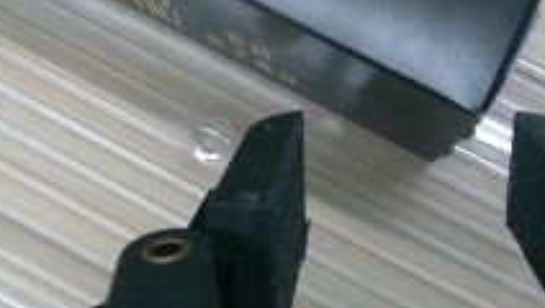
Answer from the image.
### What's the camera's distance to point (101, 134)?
18.7 centimetres.

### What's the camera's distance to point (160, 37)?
19.3 centimetres.

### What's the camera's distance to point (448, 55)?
12.3 centimetres.

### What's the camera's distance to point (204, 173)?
18.2 centimetres.

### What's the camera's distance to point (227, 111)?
18.6 centimetres.

